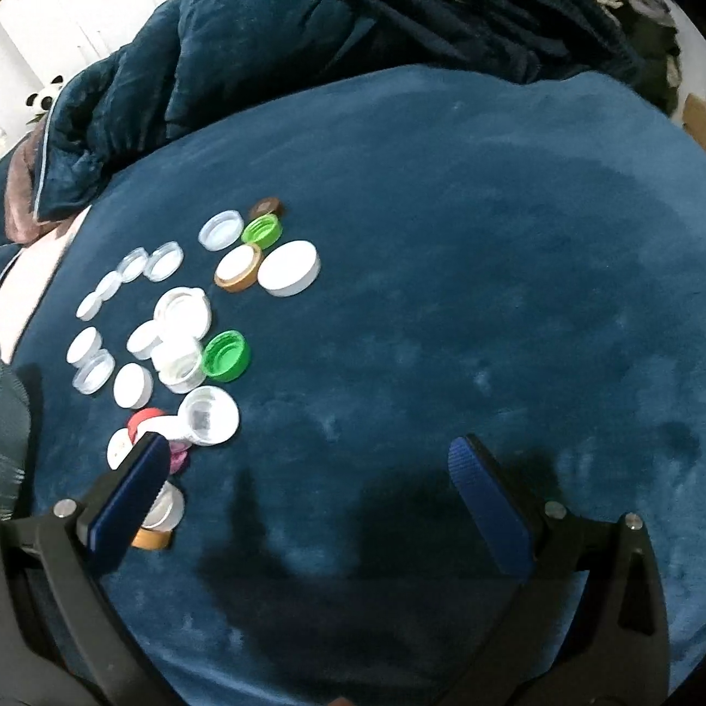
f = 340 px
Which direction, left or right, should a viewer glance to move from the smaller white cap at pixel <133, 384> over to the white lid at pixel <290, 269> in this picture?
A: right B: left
A
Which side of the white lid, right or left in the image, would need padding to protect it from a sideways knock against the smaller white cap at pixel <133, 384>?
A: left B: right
A
